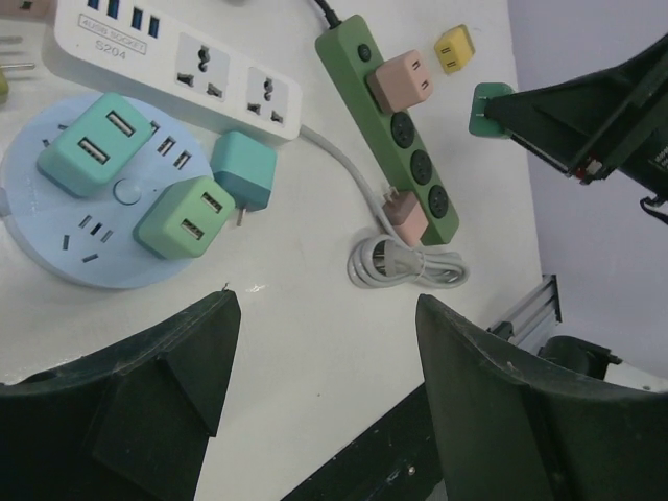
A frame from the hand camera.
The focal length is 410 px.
[request] Should the white power strip at (119, 46) go down or up in the frame in order to reach the teal plug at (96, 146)?
[reply] down
[request] what's the camera-frame offset from the teal plug at (96, 146) to the green power strip at (349, 52) (left/right, up/down, forward/back)?
[reply] right: 11 cm, up: 13 cm, forward: 18 cm
[request] To line up sideways with the white power strip at (119, 46), should the gripper move to the left or to the right?
[reply] left
[request] What depth direction, closer to the camera or farther from it, takes the white power strip at (119, 46) to the green power strip at (349, 52)?
[reply] farther
